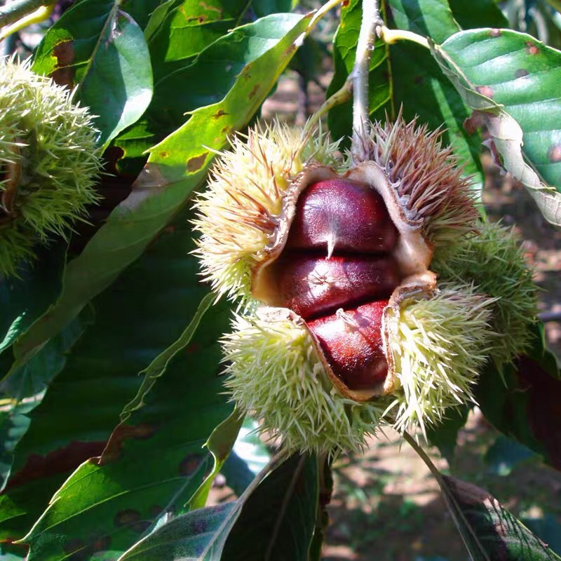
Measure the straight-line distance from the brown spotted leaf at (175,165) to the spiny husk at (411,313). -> The distance from the brown spotted leaf at (175,165) to the spiny husk at (411,313) is 8.2 cm.
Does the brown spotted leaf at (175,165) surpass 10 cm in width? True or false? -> False.
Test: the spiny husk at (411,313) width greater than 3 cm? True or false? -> True.
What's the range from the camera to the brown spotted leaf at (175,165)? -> Judging by eye, the brown spotted leaf at (175,165) is 27.7 cm from the camera.
